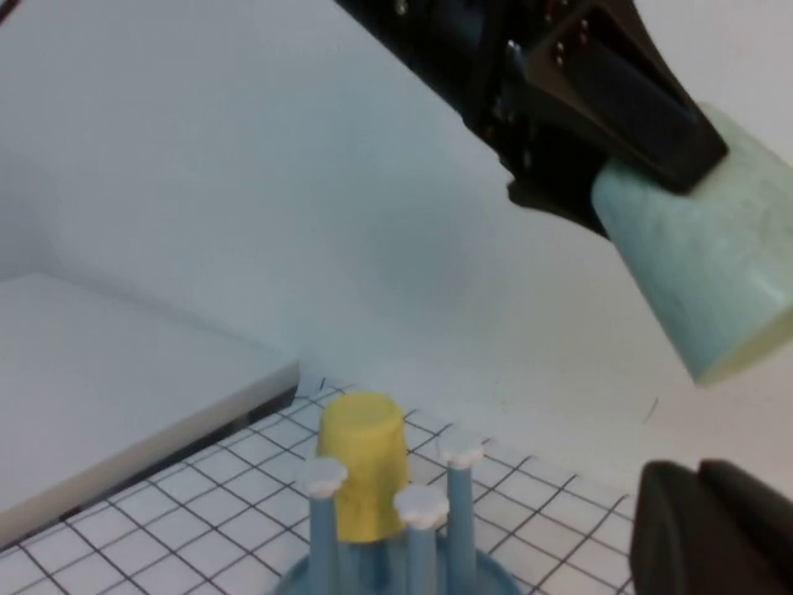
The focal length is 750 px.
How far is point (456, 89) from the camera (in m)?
0.282
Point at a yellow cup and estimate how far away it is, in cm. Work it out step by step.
Pixel: (362, 427)
Edge pixels: (357, 393), (369, 542)
Span in the image = √((369 − 357)² + (542 − 393)²) = 149 px
Actual span ≈ 10.5 cm
Depth = focal length × actual span ÷ span in the image = 750 × 10.5 ÷ 149 = 52.9 cm
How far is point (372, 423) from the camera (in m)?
0.523
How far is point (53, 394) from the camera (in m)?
0.827
